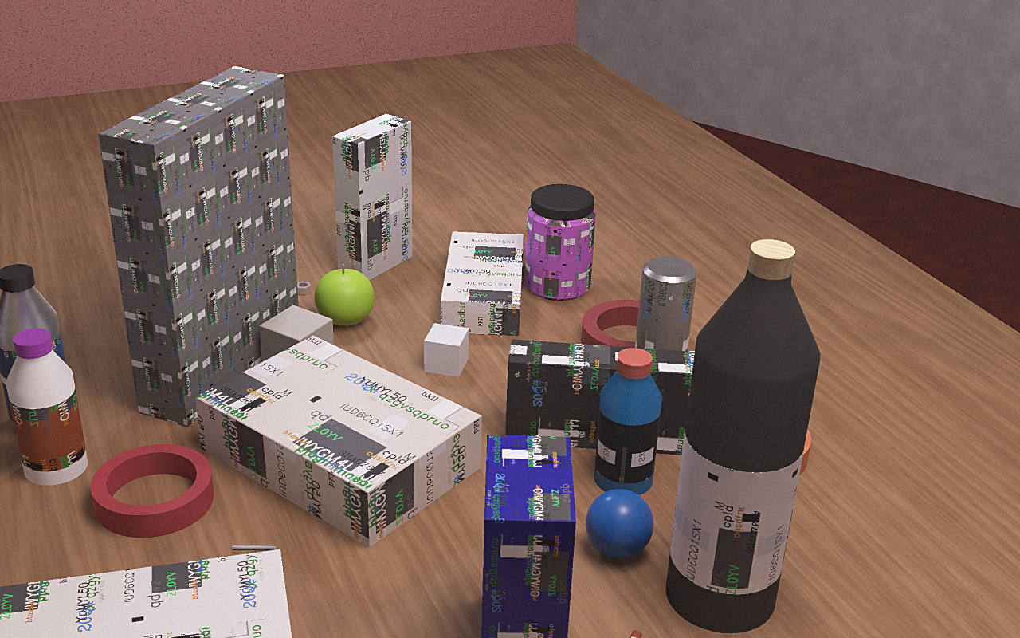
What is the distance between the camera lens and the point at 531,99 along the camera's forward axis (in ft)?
6.567

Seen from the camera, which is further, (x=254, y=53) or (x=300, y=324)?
(x=254, y=53)

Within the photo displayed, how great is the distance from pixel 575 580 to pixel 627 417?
0.148 meters

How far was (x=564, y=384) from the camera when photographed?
1128 mm

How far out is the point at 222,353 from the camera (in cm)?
120.0

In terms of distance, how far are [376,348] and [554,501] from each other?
0.513 meters

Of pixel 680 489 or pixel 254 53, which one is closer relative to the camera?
pixel 680 489

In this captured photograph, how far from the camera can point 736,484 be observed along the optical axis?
0.885 meters

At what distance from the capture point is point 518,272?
1382mm

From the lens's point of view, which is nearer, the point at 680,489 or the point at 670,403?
the point at 680,489

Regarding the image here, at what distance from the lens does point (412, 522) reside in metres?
1.059

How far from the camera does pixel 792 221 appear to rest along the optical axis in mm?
1621

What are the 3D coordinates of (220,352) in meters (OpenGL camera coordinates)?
(-0.282, -0.032, -1.195)

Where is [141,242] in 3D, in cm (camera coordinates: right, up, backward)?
(-32.6, 6.7, -108.5)

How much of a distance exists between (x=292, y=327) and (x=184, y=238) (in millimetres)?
176

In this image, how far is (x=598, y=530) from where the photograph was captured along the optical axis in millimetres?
1001

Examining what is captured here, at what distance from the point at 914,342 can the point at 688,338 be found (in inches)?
11.67
